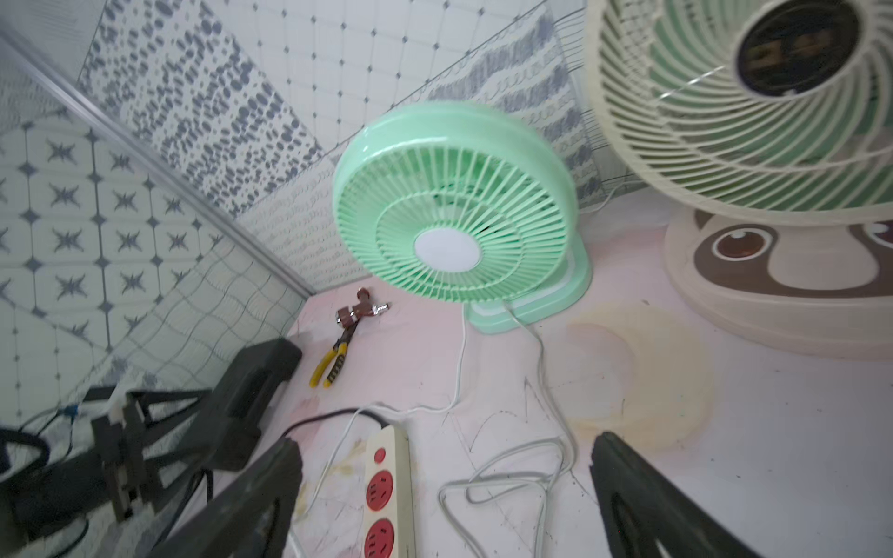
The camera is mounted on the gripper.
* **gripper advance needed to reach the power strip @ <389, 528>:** 11.6 centimeters.
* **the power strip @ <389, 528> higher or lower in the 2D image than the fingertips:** Lower.
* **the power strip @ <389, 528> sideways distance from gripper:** Left 5.6 centimeters.
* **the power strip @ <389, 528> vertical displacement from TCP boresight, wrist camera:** Down 27.4 centimeters.
